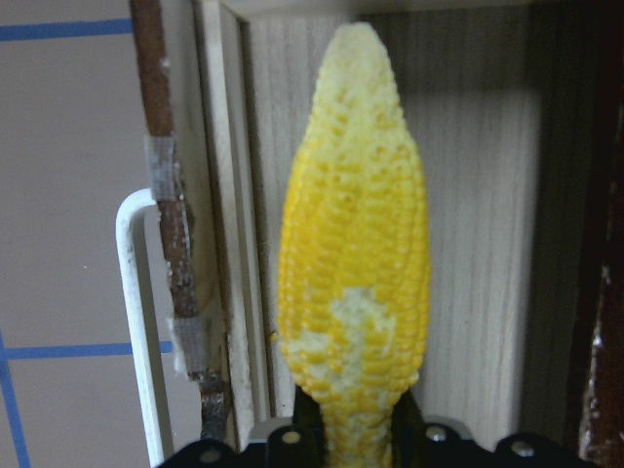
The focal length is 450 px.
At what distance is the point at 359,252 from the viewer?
11.9cm

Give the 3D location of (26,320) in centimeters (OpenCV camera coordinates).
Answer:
(-21.5, 6.3, 33.7)

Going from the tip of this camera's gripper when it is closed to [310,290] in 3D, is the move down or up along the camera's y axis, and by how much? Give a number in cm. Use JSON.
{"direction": "up", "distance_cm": 4.3}

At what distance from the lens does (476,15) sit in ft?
0.553

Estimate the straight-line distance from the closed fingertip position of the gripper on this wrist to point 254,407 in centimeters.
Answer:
4.2

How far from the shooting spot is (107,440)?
357 millimetres

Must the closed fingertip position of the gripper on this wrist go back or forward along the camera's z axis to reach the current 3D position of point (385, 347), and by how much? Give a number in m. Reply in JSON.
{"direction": "back", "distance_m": 0.037}

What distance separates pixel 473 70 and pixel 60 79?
0.868ft

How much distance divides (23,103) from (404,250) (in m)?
0.299

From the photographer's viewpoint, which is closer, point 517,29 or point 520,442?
point 520,442

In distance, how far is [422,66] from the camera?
0.173 metres

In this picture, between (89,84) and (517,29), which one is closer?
(517,29)

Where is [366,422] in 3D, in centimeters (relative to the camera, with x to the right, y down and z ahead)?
(1.4, 5.2, 12.6)

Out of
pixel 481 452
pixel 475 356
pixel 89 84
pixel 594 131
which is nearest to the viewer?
pixel 481 452

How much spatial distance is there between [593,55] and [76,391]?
38.8 centimetres

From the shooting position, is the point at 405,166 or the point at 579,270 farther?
the point at 579,270

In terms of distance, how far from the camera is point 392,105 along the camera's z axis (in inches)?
4.82

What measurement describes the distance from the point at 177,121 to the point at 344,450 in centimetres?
10.3

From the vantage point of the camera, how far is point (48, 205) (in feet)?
1.043

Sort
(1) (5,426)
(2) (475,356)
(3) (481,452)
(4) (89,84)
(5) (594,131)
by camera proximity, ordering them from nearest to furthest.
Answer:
(3) (481,452), (5) (594,131), (2) (475,356), (4) (89,84), (1) (5,426)

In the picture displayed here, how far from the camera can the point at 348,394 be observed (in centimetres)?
12.6

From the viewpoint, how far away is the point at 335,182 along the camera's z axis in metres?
0.119

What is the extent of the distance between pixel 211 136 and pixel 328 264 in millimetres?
61

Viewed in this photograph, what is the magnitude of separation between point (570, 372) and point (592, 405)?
31 mm

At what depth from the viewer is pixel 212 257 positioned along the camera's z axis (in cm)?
15.3

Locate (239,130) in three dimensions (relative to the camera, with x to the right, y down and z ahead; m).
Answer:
(-0.027, -0.038, 0.164)

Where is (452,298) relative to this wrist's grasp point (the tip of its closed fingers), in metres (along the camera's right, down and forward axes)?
(0.048, -0.030, 0.038)
